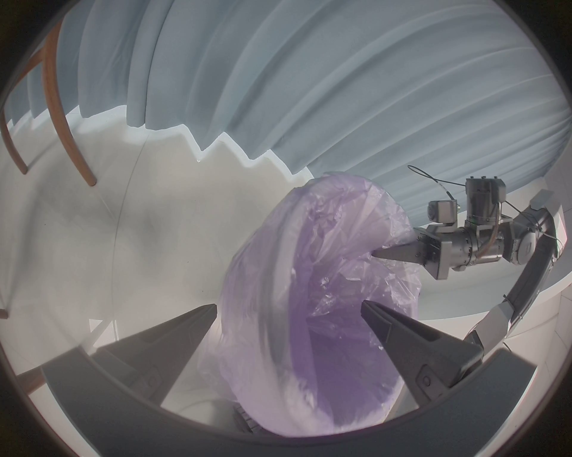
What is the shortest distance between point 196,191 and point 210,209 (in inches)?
2.82

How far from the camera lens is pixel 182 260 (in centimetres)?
35.3

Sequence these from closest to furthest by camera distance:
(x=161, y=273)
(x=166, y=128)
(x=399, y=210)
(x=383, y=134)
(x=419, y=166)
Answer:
1. (x=399, y=210)
2. (x=161, y=273)
3. (x=166, y=128)
4. (x=383, y=134)
5. (x=419, y=166)

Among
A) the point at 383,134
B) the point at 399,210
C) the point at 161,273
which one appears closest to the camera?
the point at 399,210

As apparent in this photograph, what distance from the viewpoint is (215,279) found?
39.5 centimetres

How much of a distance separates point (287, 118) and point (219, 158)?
0.904 ft

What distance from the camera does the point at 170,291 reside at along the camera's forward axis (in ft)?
1.024

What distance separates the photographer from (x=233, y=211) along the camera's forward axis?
0.488 meters

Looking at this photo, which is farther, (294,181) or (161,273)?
(294,181)

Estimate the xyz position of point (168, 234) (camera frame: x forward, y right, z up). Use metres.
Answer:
(0.346, -0.308, -0.016)

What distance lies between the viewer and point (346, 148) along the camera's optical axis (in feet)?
1.983

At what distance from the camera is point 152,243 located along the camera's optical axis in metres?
0.314

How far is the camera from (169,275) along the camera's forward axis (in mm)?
321

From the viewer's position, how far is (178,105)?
1.049ft

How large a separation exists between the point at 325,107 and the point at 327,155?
251mm

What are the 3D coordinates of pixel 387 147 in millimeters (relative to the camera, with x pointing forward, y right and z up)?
(515, 413, 333)

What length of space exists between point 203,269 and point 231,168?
14.22 inches

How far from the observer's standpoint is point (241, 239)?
18.82 inches

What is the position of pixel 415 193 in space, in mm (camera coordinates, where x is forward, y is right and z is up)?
(979, 1018, 277)

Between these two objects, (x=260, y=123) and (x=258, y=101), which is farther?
(x=260, y=123)

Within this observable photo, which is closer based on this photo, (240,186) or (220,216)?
(220,216)

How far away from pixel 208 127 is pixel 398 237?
50.3 cm

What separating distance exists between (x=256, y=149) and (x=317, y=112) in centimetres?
25.8
